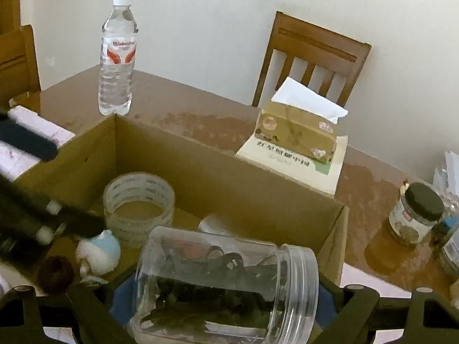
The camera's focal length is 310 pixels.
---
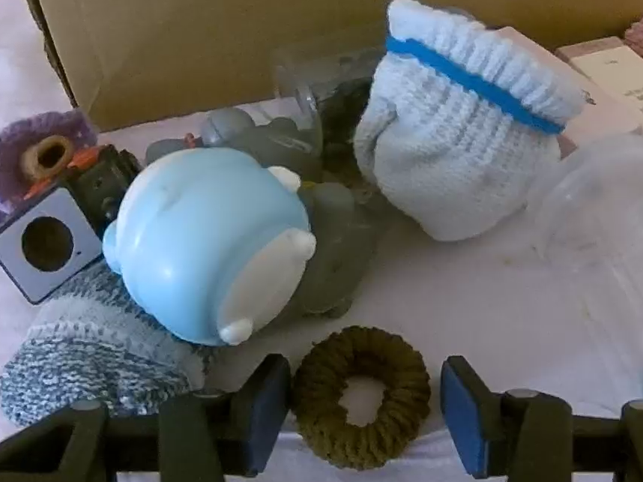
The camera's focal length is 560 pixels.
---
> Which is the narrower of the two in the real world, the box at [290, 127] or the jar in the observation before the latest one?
jar
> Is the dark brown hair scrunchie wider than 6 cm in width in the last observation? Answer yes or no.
No
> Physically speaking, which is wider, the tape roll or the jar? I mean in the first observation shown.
tape roll
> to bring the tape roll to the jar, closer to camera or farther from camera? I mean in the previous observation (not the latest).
closer
